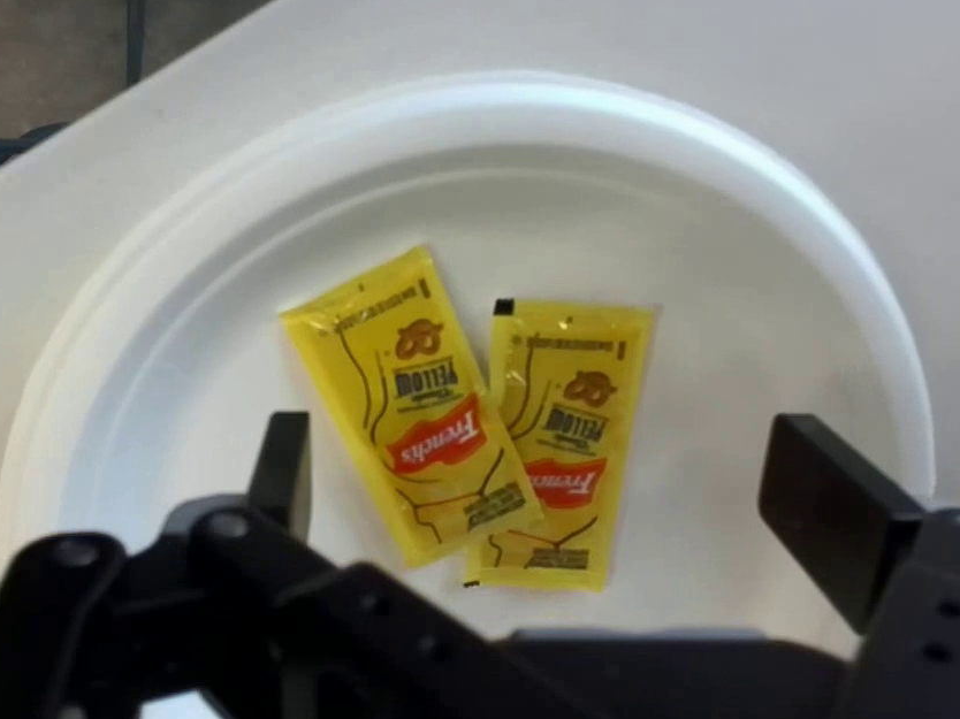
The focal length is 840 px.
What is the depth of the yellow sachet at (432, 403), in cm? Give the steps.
Actual span ≈ 3.6 cm
Opposite edges: (347, 443), (481, 381)
Span in pixels = √((481 - 347)² + (443 - 381)²) = 148 px
Depth = focal length · actual span / span in pixels = 840 · 3.6 / 148 = 20.4 cm
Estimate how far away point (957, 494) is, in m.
0.24
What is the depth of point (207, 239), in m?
0.17
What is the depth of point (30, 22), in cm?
96.0
